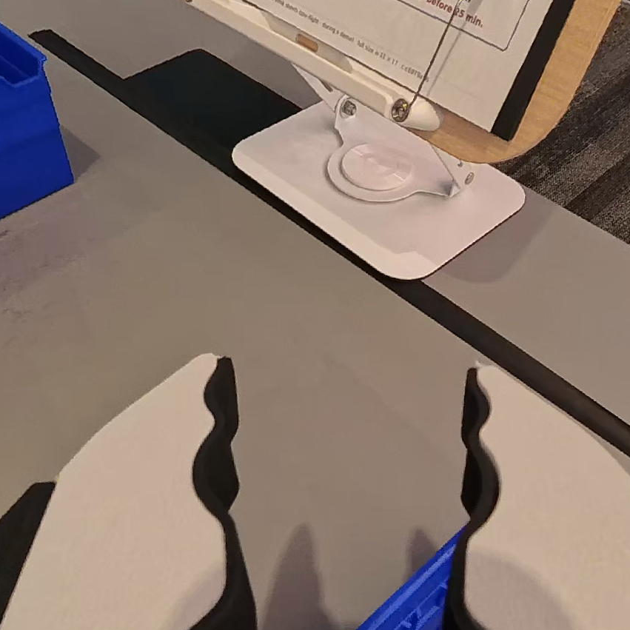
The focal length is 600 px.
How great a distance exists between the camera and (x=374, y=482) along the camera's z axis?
0.349 m

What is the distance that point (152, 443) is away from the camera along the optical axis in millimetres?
98

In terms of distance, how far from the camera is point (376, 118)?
593 millimetres

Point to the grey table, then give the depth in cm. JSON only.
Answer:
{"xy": [27, 395], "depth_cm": 39.8}

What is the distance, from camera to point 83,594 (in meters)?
0.069

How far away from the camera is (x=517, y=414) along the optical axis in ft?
0.337

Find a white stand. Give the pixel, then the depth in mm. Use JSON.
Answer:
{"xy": [380, 203], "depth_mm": 518}

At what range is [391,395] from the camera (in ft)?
1.285
